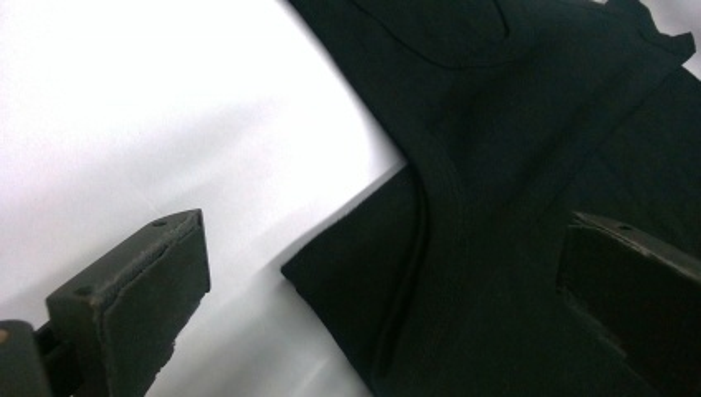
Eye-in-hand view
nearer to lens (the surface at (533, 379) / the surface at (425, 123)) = surface at (533, 379)
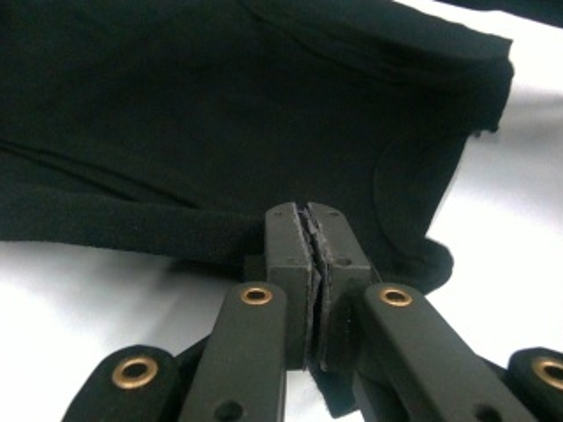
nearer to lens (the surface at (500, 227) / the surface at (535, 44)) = surface at (500, 227)
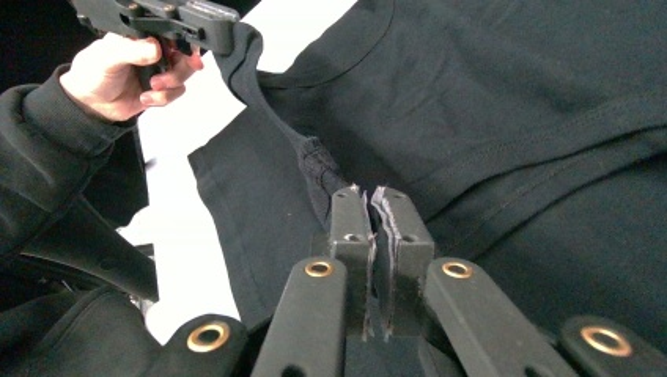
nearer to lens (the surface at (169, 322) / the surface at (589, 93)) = surface at (589, 93)
